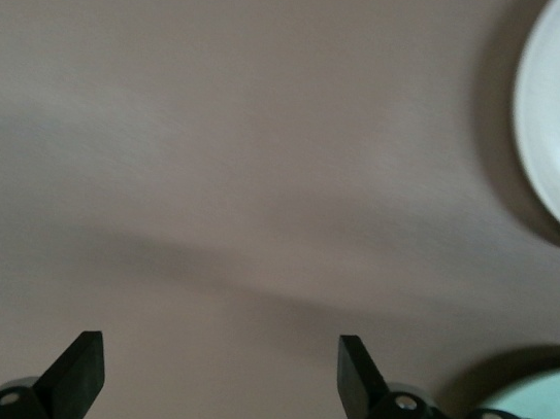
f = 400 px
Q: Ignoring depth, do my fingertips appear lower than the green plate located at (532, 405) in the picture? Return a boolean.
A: False.
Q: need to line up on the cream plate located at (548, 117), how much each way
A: 198 mm right and 108 mm up.
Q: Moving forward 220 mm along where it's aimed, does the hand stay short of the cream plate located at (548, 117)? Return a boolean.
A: false
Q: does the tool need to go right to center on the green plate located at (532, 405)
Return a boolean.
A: true
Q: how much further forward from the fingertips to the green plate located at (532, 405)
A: 87 mm or so.
